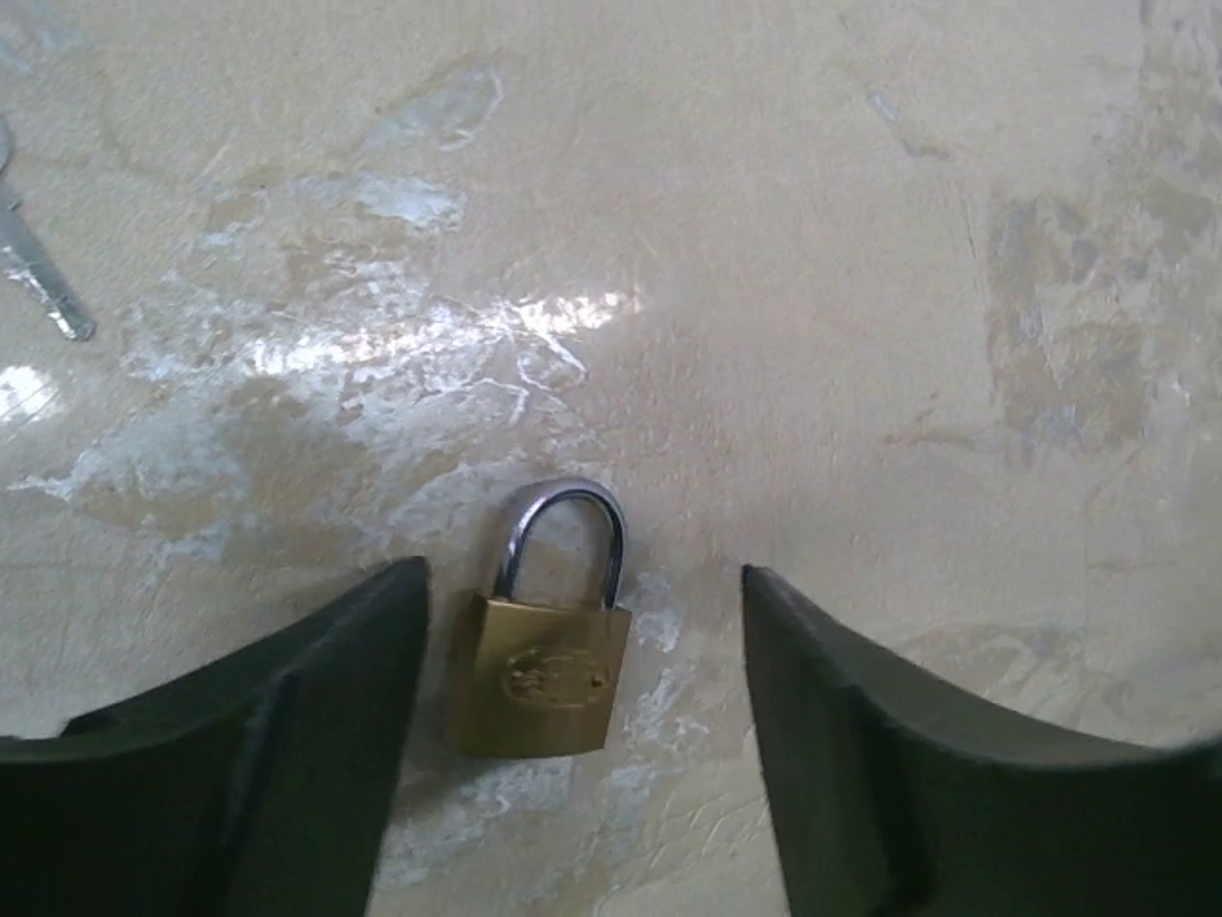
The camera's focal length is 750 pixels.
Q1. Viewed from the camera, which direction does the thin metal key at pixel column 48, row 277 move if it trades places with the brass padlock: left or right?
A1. right

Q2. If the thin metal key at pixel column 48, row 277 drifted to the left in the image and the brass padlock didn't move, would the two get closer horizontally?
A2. no

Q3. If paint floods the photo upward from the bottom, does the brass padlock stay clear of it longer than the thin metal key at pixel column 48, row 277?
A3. no

